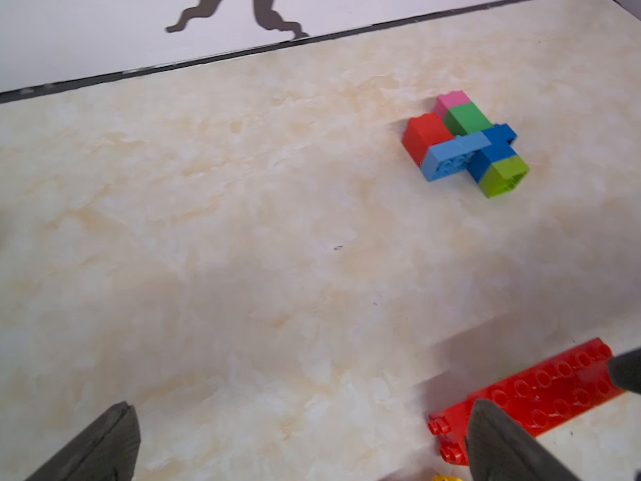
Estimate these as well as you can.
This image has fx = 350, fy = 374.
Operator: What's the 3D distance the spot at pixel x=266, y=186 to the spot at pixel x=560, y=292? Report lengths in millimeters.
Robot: 288mm.
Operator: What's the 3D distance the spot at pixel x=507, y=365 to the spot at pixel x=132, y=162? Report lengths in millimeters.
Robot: 399mm.
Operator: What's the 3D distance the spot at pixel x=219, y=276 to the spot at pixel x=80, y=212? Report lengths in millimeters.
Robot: 157mm.
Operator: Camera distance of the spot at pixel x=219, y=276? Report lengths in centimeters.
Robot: 30.9cm.
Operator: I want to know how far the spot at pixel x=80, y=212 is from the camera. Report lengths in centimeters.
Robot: 32.6cm.
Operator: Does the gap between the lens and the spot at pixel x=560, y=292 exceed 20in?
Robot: No.
